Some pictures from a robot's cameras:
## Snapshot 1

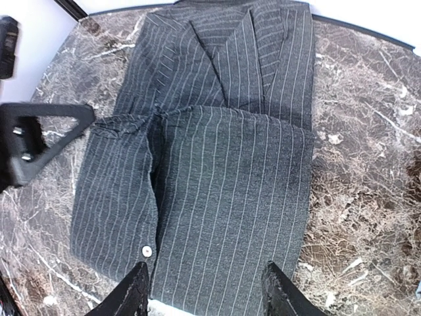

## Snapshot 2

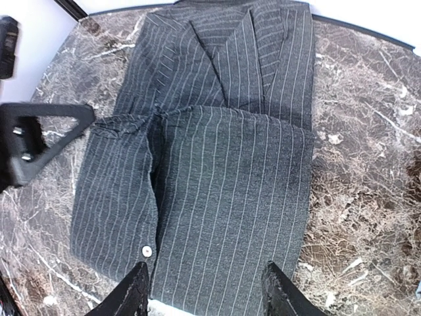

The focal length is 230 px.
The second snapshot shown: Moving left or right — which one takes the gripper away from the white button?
right
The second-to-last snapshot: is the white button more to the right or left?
left
